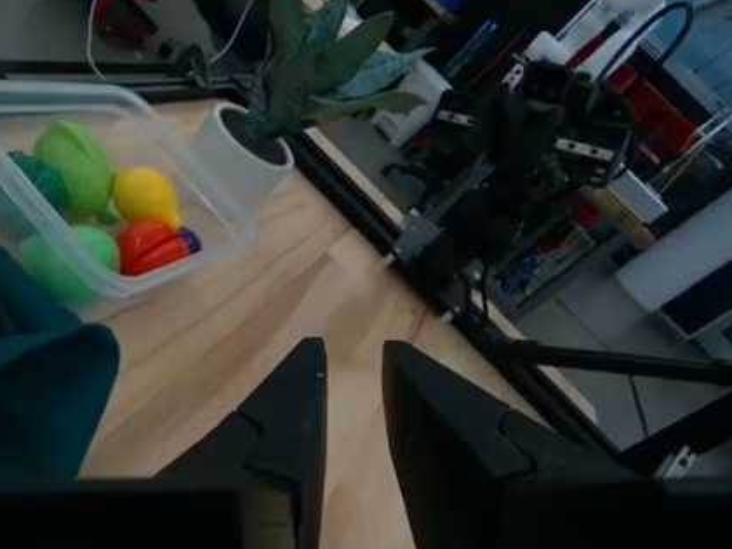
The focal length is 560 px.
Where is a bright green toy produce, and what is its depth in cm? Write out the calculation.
Position in the image: (66, 148)
Opposite edges: (52, 122), (104, 215)
Span in the image = √((104 − 52)² + (215 − 122)²) = 107 px
Actual span ≈ 7.5 cm
Distance = focal length × actual span ÷ span in the image = 560 × 7.5 ÷ 107 = 39.3 cm
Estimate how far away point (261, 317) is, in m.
0.495
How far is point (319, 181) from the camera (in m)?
0.777
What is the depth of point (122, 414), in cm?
33.6
